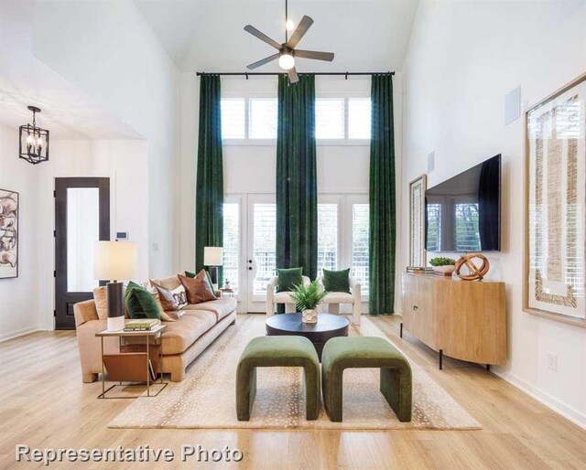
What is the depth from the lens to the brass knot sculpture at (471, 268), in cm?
342.4
